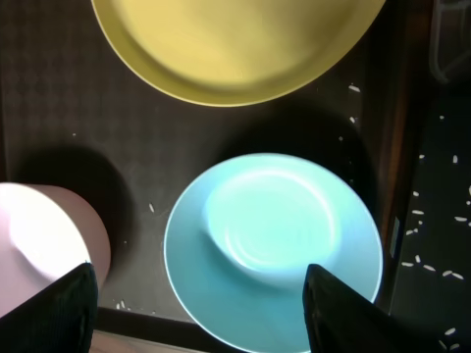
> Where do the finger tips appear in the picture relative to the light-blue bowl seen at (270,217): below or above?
below
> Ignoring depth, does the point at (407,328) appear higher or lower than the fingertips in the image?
lower
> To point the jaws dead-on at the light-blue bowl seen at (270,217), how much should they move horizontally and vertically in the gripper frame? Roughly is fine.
2 in right, 2 in down
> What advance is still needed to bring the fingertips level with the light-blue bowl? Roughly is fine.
5 in
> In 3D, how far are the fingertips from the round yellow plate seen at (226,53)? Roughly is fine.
6 in
